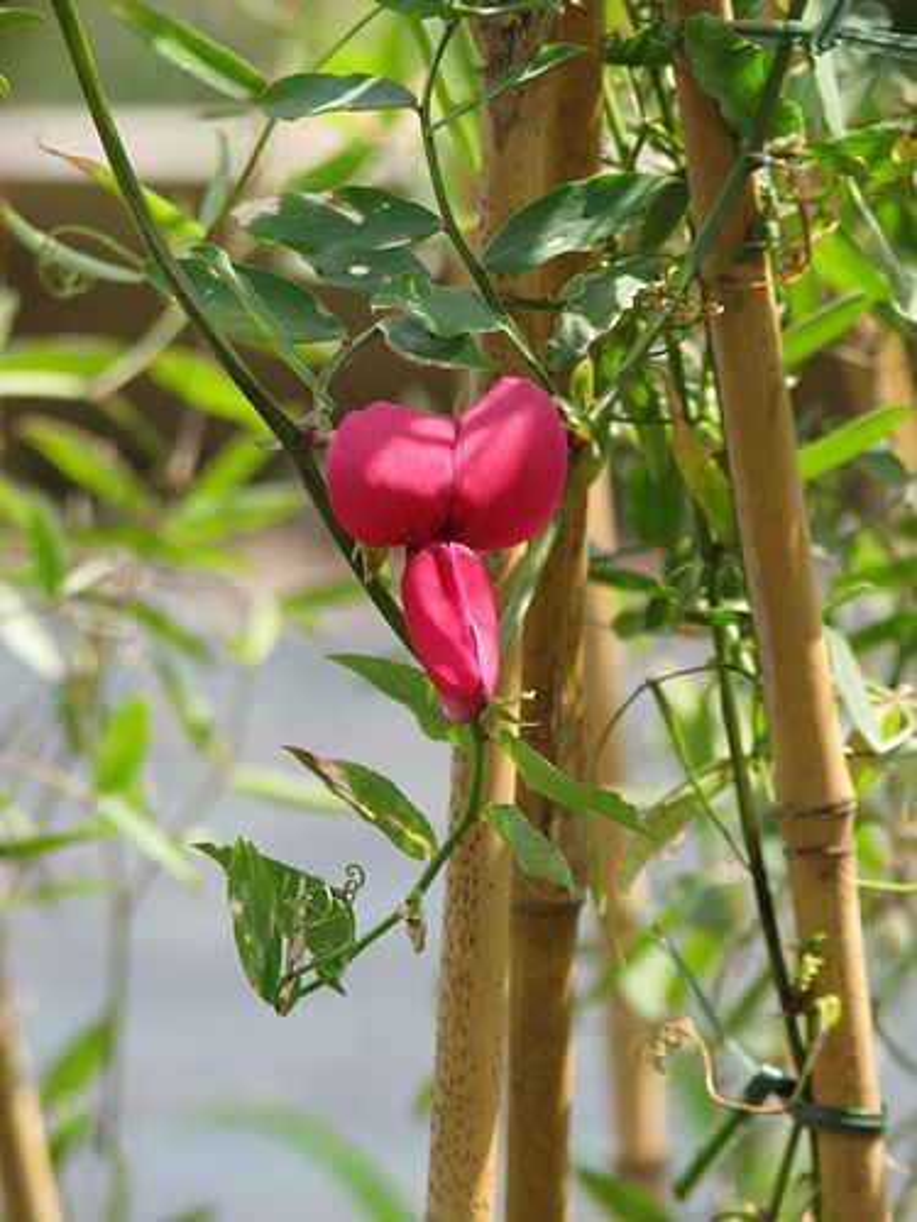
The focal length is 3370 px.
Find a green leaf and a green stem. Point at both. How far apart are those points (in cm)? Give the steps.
Green leaf: pixel (346, 233), depth ≈ 43.0 cm
Green stem: pixel (751, 807), depth ≈ 50.1 cm
Gap across the image ≈ 9.7 cm
Depth gap = 50.1 - 43.0 = 7.1 cm
Straight-line distance = √(gap across the image² + depth gap²) = √(9.7² + 7.1²) = 12.0 cm
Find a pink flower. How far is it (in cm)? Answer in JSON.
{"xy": [451, 516], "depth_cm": 39.8}
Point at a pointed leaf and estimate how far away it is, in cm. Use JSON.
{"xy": [573, 218], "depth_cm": 43.7}
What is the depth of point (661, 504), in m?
0.547
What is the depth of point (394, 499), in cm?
39.4
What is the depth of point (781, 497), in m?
0.460
